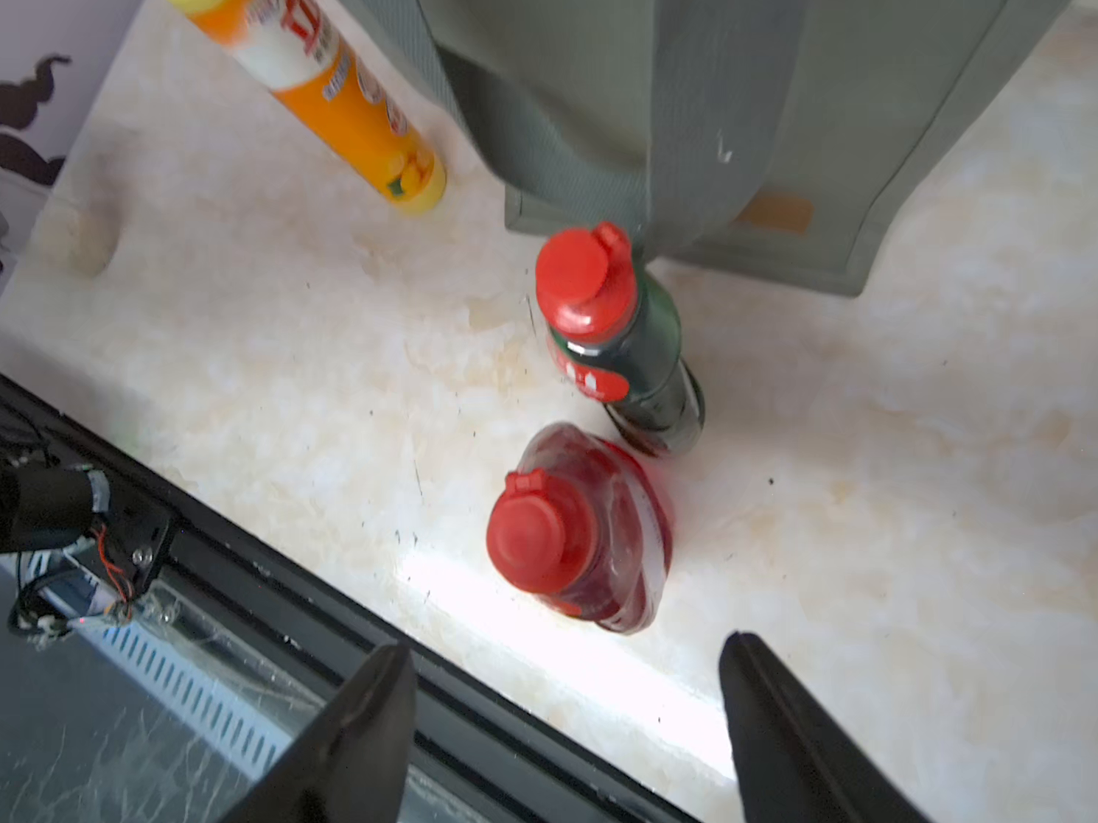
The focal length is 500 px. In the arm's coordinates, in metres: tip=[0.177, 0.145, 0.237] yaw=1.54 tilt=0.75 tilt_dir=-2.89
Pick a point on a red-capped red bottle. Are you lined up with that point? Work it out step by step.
Red-capped red bottle: pixel (578, 524)
Where the gripper would land if lowered straight down: (632, 605)
Offset right in the image ≈ -0.007 m
Offset up in the image ≈ 0.026 m
Image right, in the arm's axes = (cos(yaw), sin(yaw)) = (cos(1.54), sin(1.54)) = (0.031, 1.000)
Image up, in the arm's axes = (-sin(yaw), cos(yaw)) = (-1.000, 0.031)
Move = offset right · image right + offset up · image up = -0.007 · (0.031, 1.000) + 0.026 · (-1.000, 0.031) = (-0.026, -0.006) m
Target = tip + move = (0.177, 0.145) + (-0.026, -0.006) = (0.151, 0.139) m
Distance to move = √((-0.026)² + (-0.006)²) = 0.027 m
Lined up (within 0.02 m)? 0.027 ≥ 0.02, so no
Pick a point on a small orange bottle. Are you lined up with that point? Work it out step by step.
Small orange bottle: pixel (249, 3)
Where the gripper would land if lowered straight down: (632, 605)
Offset right in the image ≈ -0.170 m
Offset up in the image ≈ 0.250 m
Image right, in the arm's axes = (cos(yaw), sin(yaw)) = (cos(1.54), sin(1.54)) = (0.031, 1.000)
Image up, in the arm's axes = (-sin(yaw), cos(yaw)) = (-1.000, 0.031)
Move = offset right · image right + offset up · image up = -0.170 · (0.031, 1.000) + 0.250 · (-1.000, 0.031) = (-0.255, -0.162) m
Target = tip + move = (0.177, 0.145) + (-0.255, -0.162) = (-0.078, -0.017) m
Distance to move = √((-0.255)² + (-0.162)²) = 0.302 m
Lined up (within 0.02 m)? 0.302 ≥ 0.02, so no
